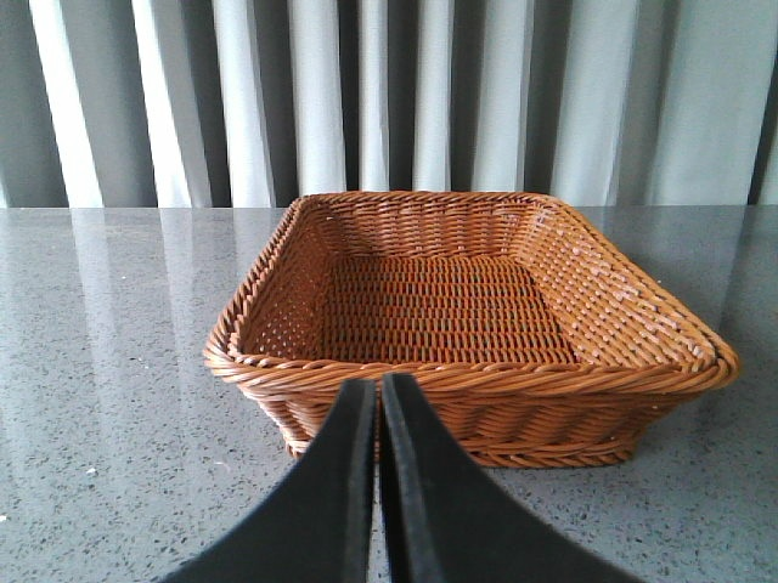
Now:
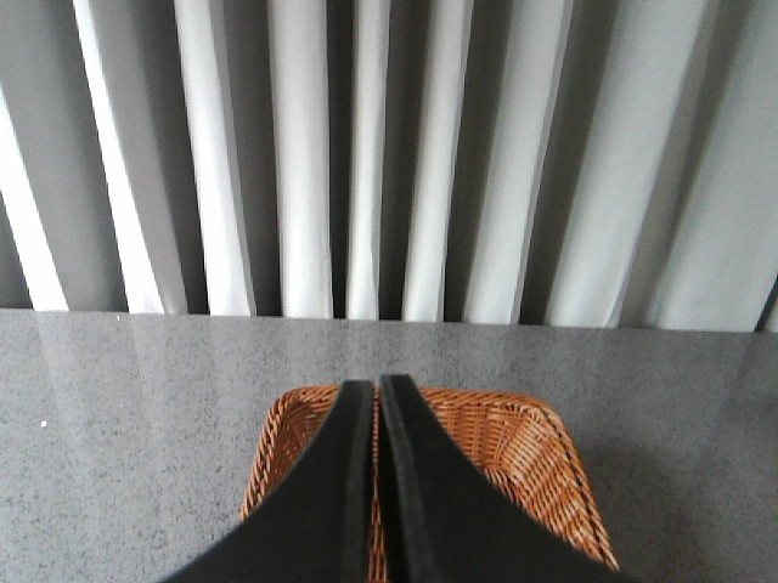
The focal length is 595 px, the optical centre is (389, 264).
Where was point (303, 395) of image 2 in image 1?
[322, 197]
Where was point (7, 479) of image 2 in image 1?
[53, 282]
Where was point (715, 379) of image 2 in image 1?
[711, 225]
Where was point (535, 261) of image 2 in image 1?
[533, 148]
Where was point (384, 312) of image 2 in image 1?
hidden
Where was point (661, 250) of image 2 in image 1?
[650, 129]
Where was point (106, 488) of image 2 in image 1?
[145, 283]
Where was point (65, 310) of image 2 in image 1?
[100, 207]
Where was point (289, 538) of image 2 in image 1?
on the gripper
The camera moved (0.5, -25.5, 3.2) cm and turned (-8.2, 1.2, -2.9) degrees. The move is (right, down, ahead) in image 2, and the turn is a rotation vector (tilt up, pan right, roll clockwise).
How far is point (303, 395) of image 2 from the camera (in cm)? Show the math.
In image 1: (322, 197)
Lens distortion: small
Corrected for the turn = (322, 197) rotated by (8.2, -1.2, 2.9) degrees = (313, 105)
Shift in y = 105 - 395 = -290 px
Pixels from centre = 105 - 264 = -159 px
Depth = (focal length * move down - pixels from centre * move ahead) / shift = (595 * (-25.5) - (-159) * 3.2) / (-290) = (-15172.5 - (-508.8)) / (-290) = -14663.7 / (-290) = 50.6 cm
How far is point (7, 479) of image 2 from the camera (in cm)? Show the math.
In image 1: (53, 282)
Lens distortion: small
Corrected for the turn = (53, 282) rotated by (8.2, -1.2, 2.9) degrees = (35, 179)
Shift in y = 179 - 479 = -300 px
Pixels from centre = 179 - 264 = -85 px
Depth = (focal length * move down - pixels from centre * move ahead) / shift = (595 * (-25.5) - (-85) * 3.2) / (-300) = (-15172.5 - (-272)) / (-300) = -14900.5 / (-300) = 49.7 cm
